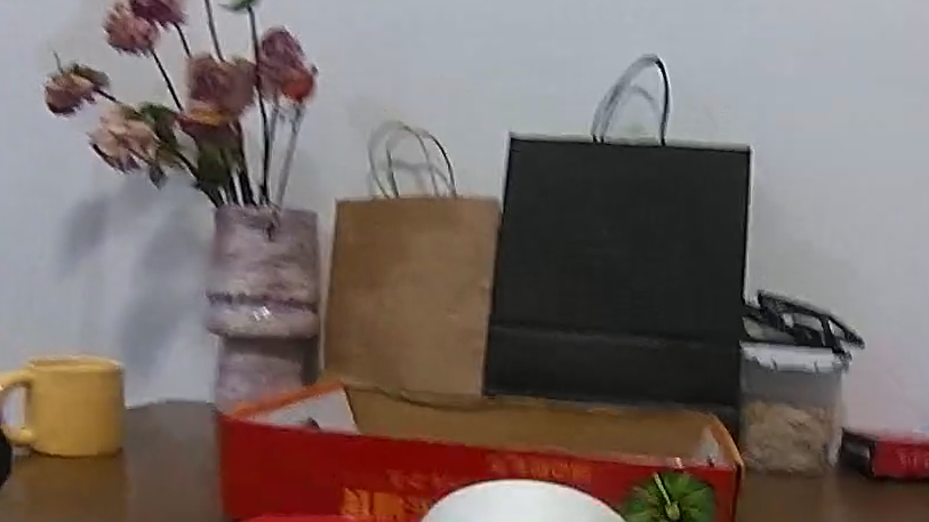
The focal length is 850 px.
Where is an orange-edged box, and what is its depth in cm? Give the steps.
Pixel: (363, 454)
Edges: (219, 437), (736, 498)
Span in pixels = sqrt((736 - 219)**2 + (498 - 437)**2) = 521 px
Real span ~ 32.7 cm
Distance from the camera = focal length * real span / span in pixels = 850 * 32.7 / 521 = 53.3 cm
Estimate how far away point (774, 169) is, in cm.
91.9
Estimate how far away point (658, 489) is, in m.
0.49
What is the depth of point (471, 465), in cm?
50.7
